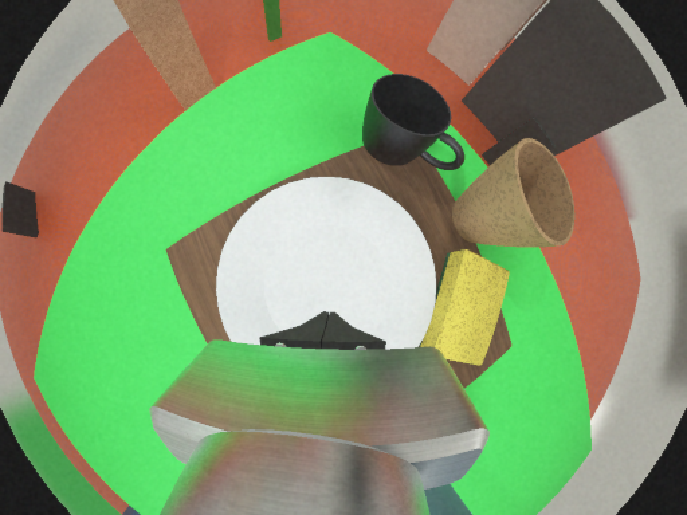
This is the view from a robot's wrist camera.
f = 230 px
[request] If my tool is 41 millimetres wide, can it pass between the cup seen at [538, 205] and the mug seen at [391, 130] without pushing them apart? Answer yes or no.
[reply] no
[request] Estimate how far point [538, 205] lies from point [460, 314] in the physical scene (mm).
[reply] 148
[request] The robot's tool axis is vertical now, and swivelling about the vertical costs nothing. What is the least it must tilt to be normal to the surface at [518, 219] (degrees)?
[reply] 87
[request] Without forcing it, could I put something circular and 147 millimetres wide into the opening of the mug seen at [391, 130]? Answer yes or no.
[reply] no
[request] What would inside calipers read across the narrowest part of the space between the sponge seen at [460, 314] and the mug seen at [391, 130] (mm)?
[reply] 87
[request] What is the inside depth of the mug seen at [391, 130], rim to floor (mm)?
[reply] 67
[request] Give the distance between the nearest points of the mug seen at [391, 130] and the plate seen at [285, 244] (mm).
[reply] 38
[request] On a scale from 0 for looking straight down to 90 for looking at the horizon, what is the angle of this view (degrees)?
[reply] 8
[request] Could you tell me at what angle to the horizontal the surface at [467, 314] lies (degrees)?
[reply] 0
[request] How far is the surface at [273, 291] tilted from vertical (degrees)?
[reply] 90
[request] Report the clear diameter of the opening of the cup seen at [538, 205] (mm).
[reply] 89
